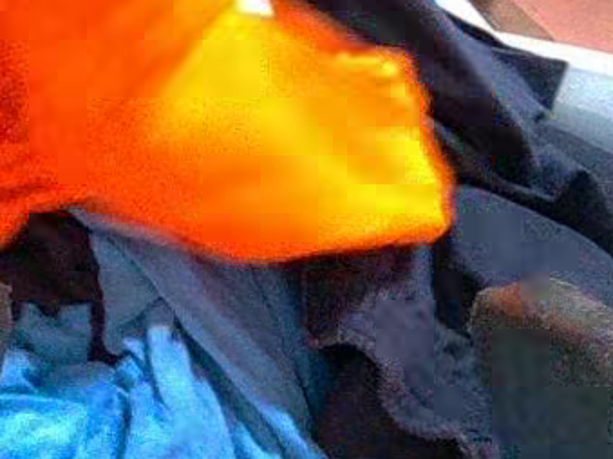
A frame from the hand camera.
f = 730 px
the point at (565,138) z-depth (cm) = 40.8
viewer distance to the point at (2,449) (cm) = 22.4
farther target (the point at (443,127), the point at (154,194)) = point at (443,127)
spatial distance the point at (565,138) to the point at (443,127) (cm) = 8.2
the point at (552,197) distance from viewpoint (cm) = 37.8
camera-to-point at (483,123) distance (cm) = 36.7
